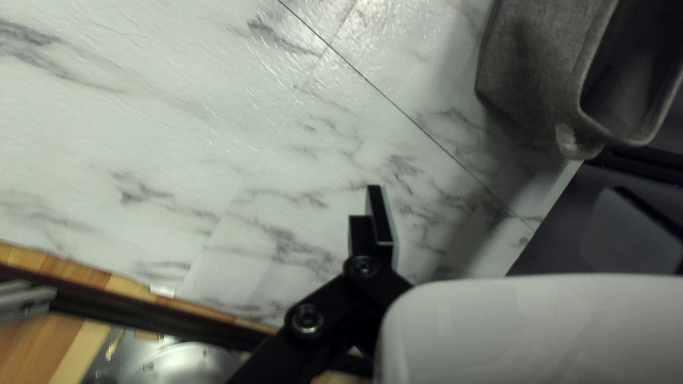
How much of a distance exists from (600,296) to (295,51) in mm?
309

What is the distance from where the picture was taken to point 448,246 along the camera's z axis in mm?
521

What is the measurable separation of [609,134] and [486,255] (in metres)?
0.252

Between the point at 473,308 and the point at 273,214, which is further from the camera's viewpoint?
the point at 273,214

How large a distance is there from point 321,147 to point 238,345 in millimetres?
235

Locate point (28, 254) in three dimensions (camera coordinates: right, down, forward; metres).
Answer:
(-0.237, 0.047, 0.293)

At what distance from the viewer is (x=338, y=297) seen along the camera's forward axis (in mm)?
102

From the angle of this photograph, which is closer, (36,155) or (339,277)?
(339,277)

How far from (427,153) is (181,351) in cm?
34.1

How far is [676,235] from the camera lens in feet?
0.371

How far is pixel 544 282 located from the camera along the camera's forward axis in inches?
3.11

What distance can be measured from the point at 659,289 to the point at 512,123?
467 millimetres

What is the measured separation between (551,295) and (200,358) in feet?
1.210

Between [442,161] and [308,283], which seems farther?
[442,161]

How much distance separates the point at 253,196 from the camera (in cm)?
36.2

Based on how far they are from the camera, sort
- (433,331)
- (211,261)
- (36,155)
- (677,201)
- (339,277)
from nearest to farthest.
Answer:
(433,331) → (339,277) → (36,155) → (211,261) → (677,201)

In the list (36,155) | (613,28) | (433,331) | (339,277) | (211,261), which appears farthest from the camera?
(613,28)

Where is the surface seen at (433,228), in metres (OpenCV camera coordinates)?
(0.135, 0.045, 0.494)

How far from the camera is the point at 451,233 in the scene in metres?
0.514

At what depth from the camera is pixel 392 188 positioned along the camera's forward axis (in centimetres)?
43.9

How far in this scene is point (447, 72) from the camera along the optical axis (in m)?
0.418

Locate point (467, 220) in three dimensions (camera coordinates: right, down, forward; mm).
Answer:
(190, 36, 520)

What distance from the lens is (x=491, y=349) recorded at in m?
0.066
